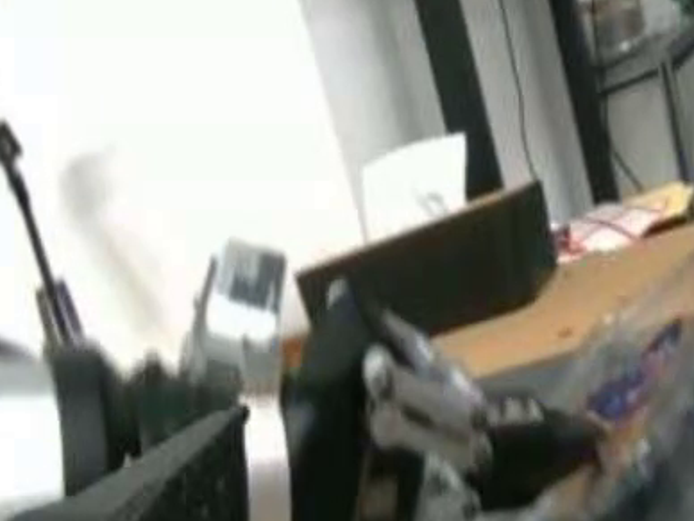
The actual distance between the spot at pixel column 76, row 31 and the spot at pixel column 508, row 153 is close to 51 centimeters.
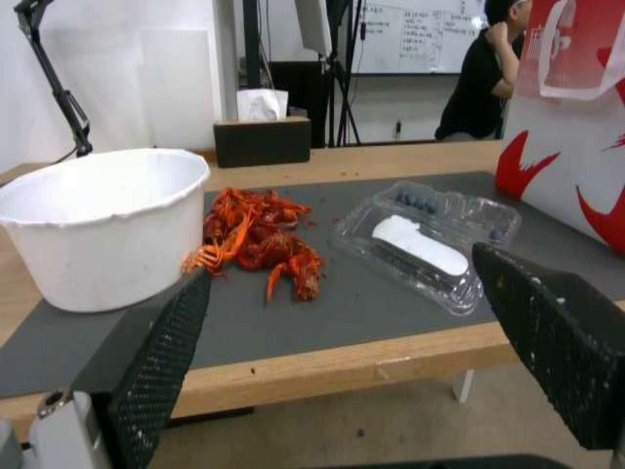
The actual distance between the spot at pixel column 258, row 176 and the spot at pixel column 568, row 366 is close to 68 centimeters.
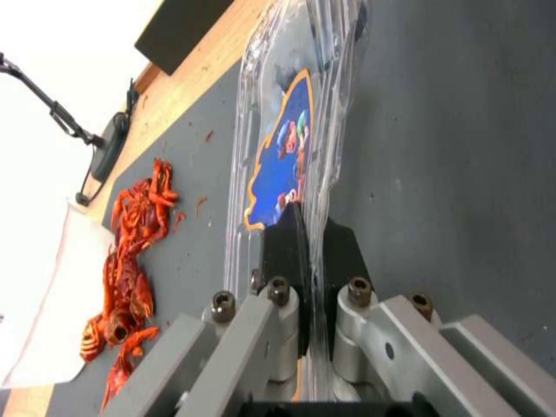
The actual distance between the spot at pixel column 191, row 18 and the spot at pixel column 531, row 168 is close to 53 centimeters.
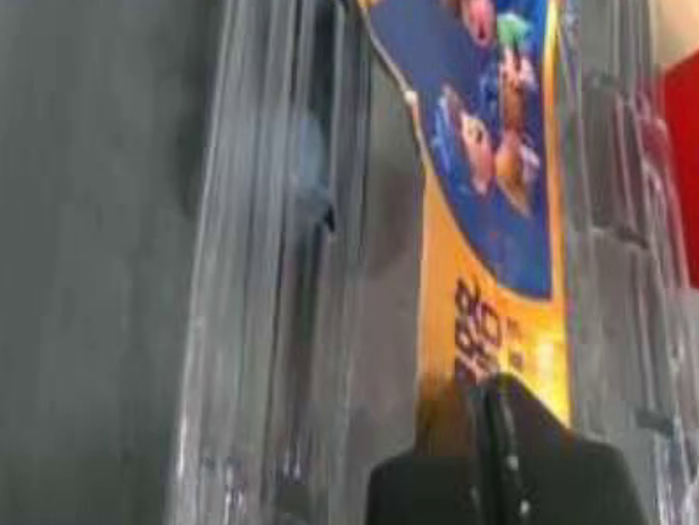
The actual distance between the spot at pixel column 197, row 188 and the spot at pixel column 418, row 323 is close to 4 centimeters.
